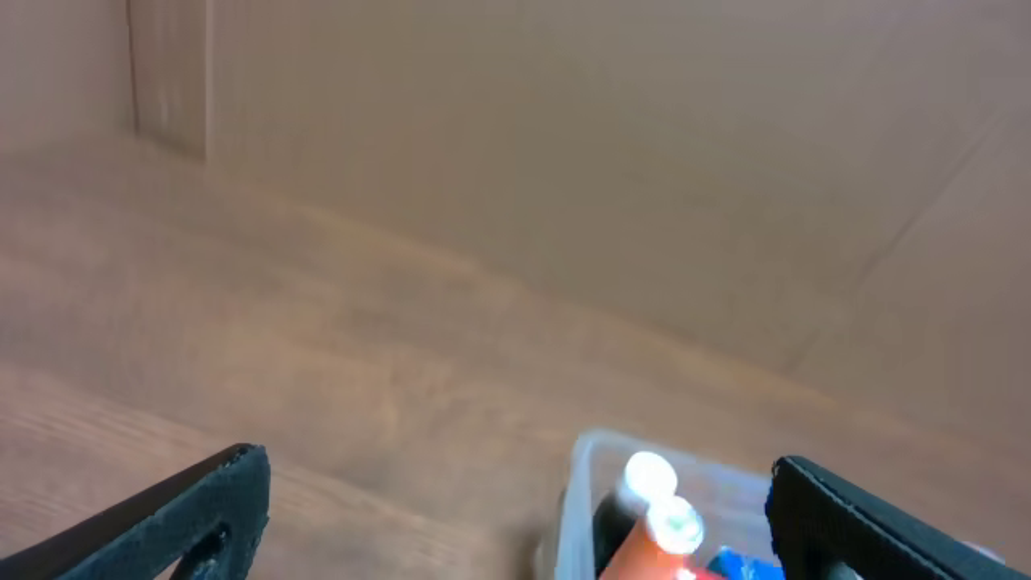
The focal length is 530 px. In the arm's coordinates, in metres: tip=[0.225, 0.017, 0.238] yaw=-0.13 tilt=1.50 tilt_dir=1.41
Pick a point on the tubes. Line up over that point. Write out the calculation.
Tubes: at (666, 524)
Where the gripper would land: below the image
Gap right in the image ≈ 0.112 m
Gap up in the image ≈ 0.088 m
Image right, in the arm's axes = (cos(yaw), sin(yaw)) = (cos(-0.13), sin(-0.13)) = (0.992, -0.130)
Image up, in the arm's axes = (-sin(yaw), cos(yaw)) = (0.130, 0.992)
Move = gap right * image right + gap up * image up = 0.112 * (0.992, -0.130) + 0.088 * (0.130, 0.992) = (0.123, 0.073) m
Target = tip + move = (0.225, 0.017) + (0.123, 0.073) = (0.348, 0.090) m
Length of the move = sqrt(0.123^2 + 0.073^2) = 0.143 m
Already lined up (within 0.02 m)? 0.143 >= 0.02, so no
